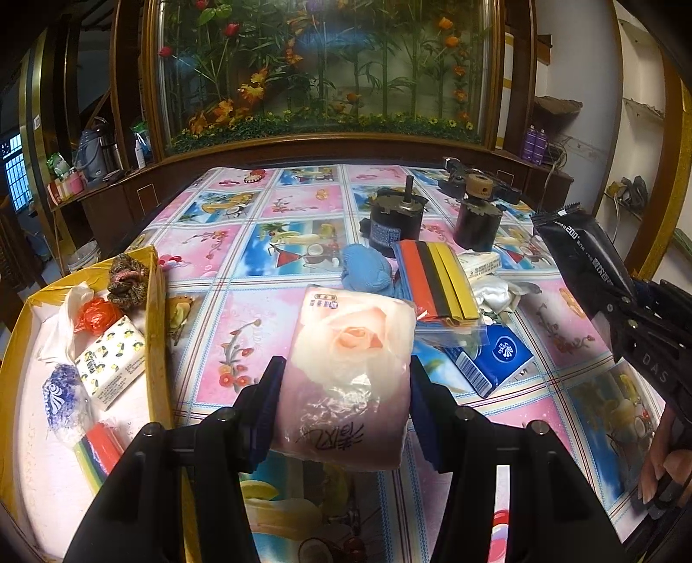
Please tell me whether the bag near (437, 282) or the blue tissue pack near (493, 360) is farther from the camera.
Between the bag near (437, 282) and the blue tissue pack near (493, 360), the greater distance from the camera belongs to the bag.
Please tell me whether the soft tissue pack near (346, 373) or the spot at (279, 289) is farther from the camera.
Between the soft tissue pack near (346, 373) and the spot at (279, 289), the greater distance from the camera belongs to the spot at (279, 289).
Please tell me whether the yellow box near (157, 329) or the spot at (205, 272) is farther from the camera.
Between the yellow box near (157, 329) and the spot at (205, 272), the greater distance from the camera belongs to the spot at (205, 272).
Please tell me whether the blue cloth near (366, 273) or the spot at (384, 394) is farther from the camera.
Between the blue cloth near (366, 273) and the spot at (384, 394), the greater distance from the camera belongs to the blue cloth near (366, 273).
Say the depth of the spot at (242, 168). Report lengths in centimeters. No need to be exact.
The range from the camera to the spot at (242, 168) is 59 centimeters.
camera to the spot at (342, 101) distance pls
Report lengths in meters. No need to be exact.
The depth of the spot at (342, 101) is 1.08 meters.
